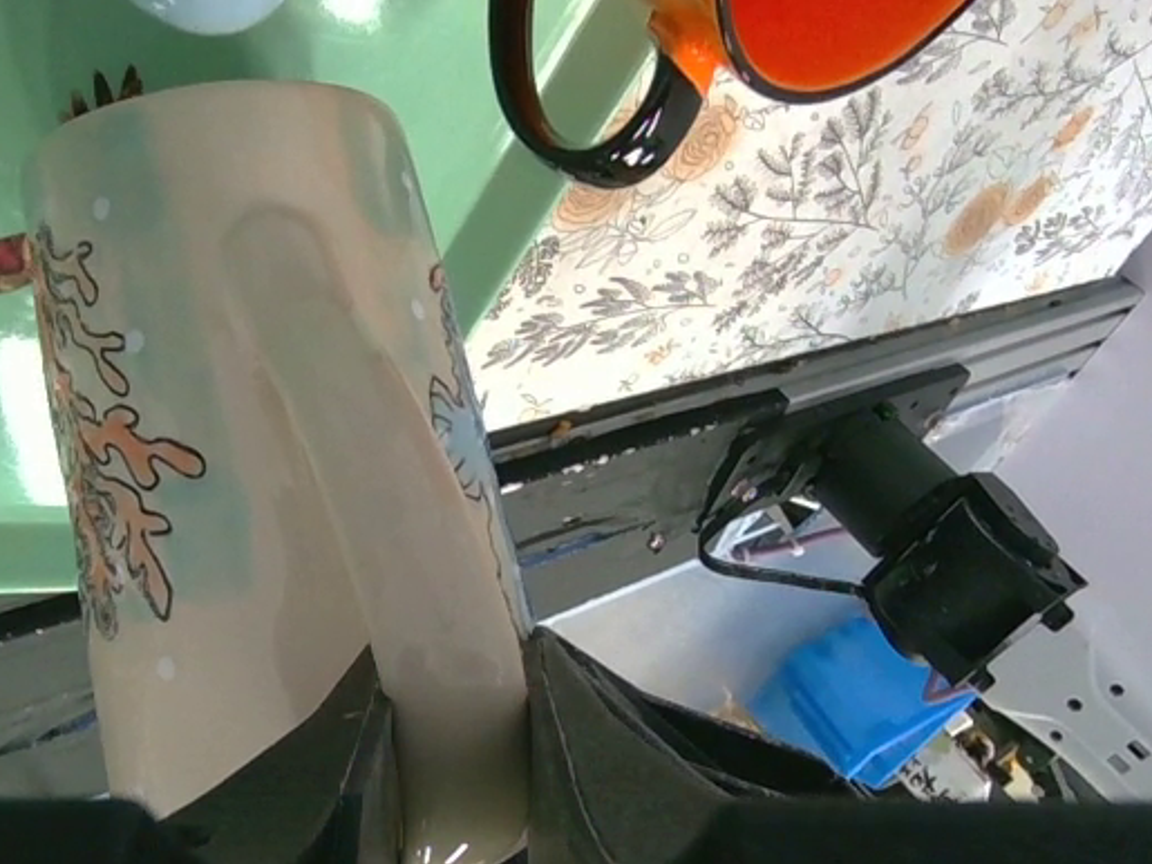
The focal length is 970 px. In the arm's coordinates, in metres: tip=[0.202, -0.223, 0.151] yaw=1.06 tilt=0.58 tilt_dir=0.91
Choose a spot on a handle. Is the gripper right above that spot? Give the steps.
Handle: pixel (622, 162)
Where the gripper would land: (145, 188)
Error right in the image ≈ 0.072 m
Error up in the image ≈ 0.024 m
Image right, in the arm's axes = (cos(yaw), sin(yaw)) = (cos(1.06), sin(1.06)) = (0.489, 0.872)
Image up, in the arm's axes = (-sin(yaw), cos(yaw)) = (-0.872, 0.489)
Move = error right · image right + error up · image up = 0.072 · (0.489, 0.872) + 0.024 · (-0.872, 0.489) = (0.014, 0.075) m
Target = tip + move = (0.202, -0.223) + (0.014, 0.075) = (0.216, -0.148) m
Distance to move = √(0.014² + 0.075²) = 0.076 m
Lined up (within 0.02 m)? 0.076 ≥ 0.02, so no
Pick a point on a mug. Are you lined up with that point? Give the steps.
Mug: pixel (260, 388)
Where the gripper would land: (145, 188)
Error right in the image ≈ -0.012 m (as if seen from straight overhead; perspective puts the point's pixel right of the landing spot)
Error up in the image ≈ 0.027 m (as if seen from straight overhead; perspective puts the point's pixel below the landing spot)
Image right, in the arm's axes = (cos(yaw), sin(yaw)) = (cos(1.06), sin(1.06)) = (0.489, 0.872)
Image up, in the arm's axes = (-sin(yaw), cos(yaw)) = (-0.872, 0.489)
Move = error right · image right + error up · image up = -0.012 · (0.489, 0.872) + 0.027 · (-0.872, 0.489) = (-0.029, 0.003) m
Target = tip + move = (0.202, -0.223) + (-0.029, 0.003) = (0.173, -0.220) m
Distance to move = √((-0.029)² + 0.003²) = 0.029 m
Lined up (within 0.02 m)? 0.029 ≥ 0.02, so no
